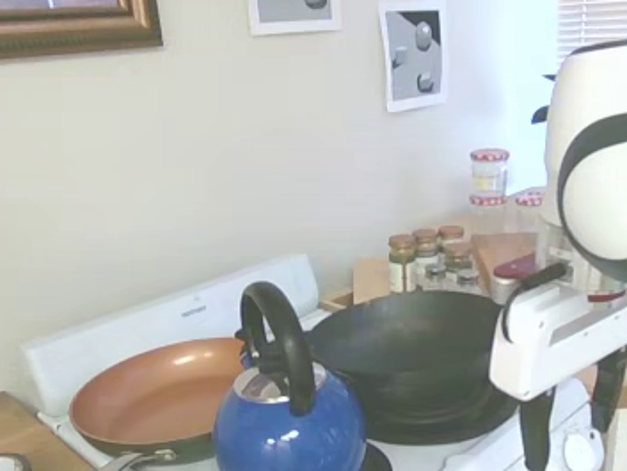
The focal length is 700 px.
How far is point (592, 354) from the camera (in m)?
0.58
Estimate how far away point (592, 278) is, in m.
0.53
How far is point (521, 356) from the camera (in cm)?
52.2
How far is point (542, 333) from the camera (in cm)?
52.2
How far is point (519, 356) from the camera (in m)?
0.52
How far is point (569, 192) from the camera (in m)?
0.42
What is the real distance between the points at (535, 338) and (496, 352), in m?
0.04
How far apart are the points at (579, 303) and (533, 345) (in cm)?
5.7
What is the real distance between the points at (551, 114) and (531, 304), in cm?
14.1
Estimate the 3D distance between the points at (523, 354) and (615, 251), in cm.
13.8
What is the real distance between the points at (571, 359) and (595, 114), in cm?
19.2
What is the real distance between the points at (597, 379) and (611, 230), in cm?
28.2
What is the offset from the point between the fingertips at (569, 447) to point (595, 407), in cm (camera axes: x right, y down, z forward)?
3.0, -3.4, 1.4
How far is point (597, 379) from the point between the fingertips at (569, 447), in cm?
6.8
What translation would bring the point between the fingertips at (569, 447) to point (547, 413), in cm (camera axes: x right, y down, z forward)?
-3.8, -4.0, -6.4
